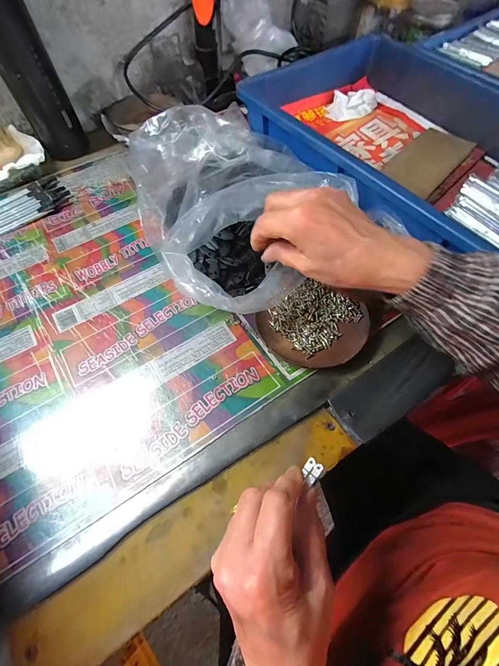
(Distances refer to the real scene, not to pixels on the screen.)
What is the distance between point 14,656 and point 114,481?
0.386 ft

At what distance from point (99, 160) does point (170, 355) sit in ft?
1.179

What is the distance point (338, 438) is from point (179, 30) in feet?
2.131

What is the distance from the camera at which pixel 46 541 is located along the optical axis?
0.810 ft

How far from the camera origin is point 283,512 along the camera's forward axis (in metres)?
0.185

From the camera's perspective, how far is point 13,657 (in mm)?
214

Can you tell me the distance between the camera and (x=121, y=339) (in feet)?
1.098

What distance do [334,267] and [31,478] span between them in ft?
1.025

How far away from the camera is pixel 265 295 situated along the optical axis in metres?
0.304

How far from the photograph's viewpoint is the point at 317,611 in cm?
17.6

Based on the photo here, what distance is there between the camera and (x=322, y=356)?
309 mm

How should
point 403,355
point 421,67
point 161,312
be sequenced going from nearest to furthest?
point 403,355
point 161,312
point 421,67

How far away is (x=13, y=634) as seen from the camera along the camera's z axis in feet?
0.723

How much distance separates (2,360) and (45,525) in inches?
6.76

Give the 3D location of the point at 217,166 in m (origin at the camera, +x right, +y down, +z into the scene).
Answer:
(-0.039, -0.202, 0.379)

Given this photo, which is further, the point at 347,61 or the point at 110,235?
the point at 347,61

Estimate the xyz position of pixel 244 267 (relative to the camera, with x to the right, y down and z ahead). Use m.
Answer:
(-0.006, -0.075, 0.356)

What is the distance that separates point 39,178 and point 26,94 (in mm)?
102

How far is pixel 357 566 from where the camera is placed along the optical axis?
0.319 metres

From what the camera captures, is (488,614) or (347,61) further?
(347,61)

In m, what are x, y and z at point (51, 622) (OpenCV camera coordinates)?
(-0.140, 0.204, 0.221)

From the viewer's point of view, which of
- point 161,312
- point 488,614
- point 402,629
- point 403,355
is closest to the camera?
point 488,614

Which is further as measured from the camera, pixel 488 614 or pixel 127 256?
pixel 127 256
